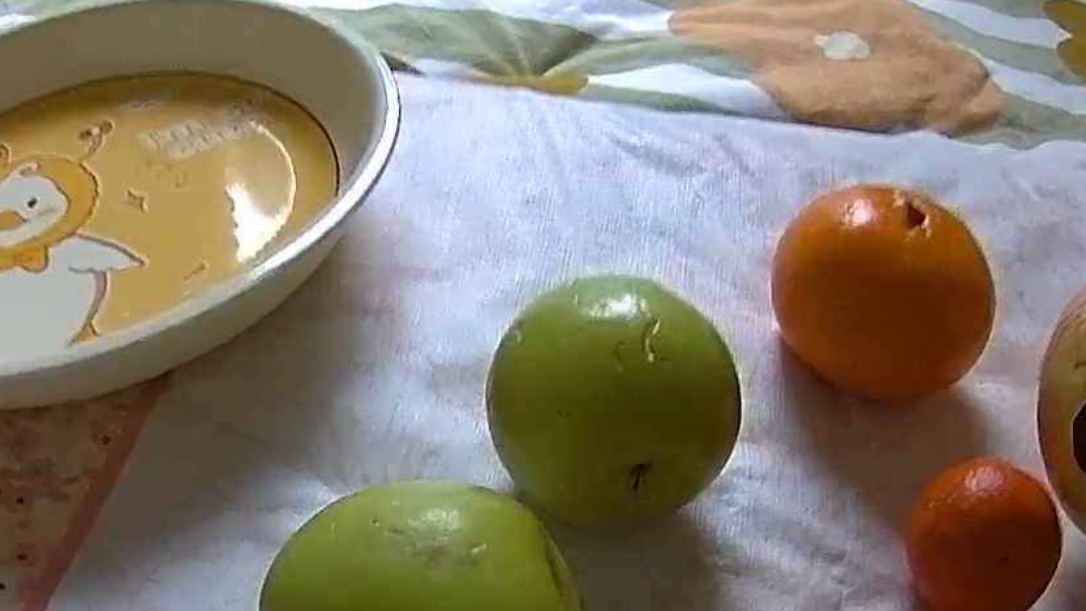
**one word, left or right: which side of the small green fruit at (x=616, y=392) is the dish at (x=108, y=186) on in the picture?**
Left

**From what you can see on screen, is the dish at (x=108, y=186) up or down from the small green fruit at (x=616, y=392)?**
Up

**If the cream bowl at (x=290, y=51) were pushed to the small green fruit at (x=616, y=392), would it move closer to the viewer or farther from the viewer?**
Closer

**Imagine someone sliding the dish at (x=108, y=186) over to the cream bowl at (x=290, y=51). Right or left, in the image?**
Right

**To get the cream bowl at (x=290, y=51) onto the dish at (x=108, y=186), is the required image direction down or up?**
Down

